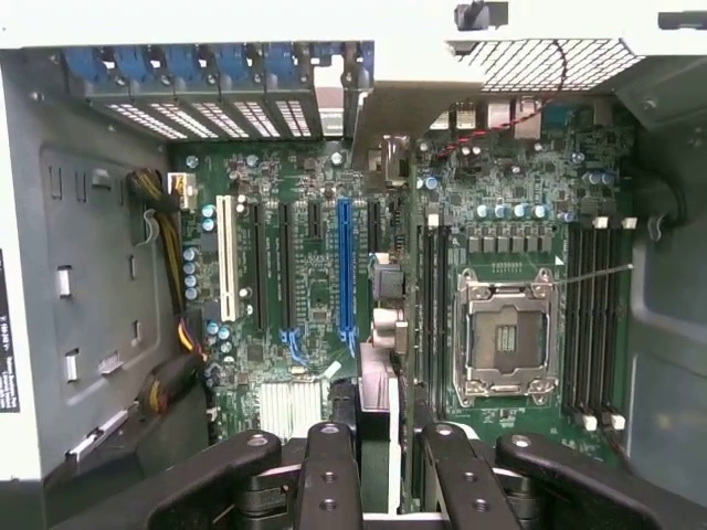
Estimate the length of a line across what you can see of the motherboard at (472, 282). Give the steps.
Real size ≈ 31.8 cm
Endpoints: (185, 282), (628, 282)
Size in the image = 628 − 185 = 443 px
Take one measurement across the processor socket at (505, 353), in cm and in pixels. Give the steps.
Real size ≈ 8.4 cm
Endpoints: (504, 282), (506, 396)
Size in the image = √((506 − 504)² + (396 − 282)²) = 114 px
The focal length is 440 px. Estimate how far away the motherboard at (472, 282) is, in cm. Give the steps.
Depth = focal length × real size ÷ size in the image = 440 × 31.8 ÷ 443 = 31.6 cm
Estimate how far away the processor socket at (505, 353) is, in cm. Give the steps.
Depth = focal length × real size ÷ size in the image = 440 × 8.4 ÷ 114 = 32.4 cm
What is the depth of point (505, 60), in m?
0.209
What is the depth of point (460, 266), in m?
0.311
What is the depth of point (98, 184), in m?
0.218
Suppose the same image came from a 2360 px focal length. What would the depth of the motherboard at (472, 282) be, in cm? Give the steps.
Depth = focal length × real size ÷ size in the image = 2360 × 31.8 ÷ 443 = 169.4 cm
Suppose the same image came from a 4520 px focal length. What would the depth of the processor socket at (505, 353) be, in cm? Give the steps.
Depth = focal length × real size ÷ size in the image = 4520 × 8.4 ÷ 114 = 333.1 cm
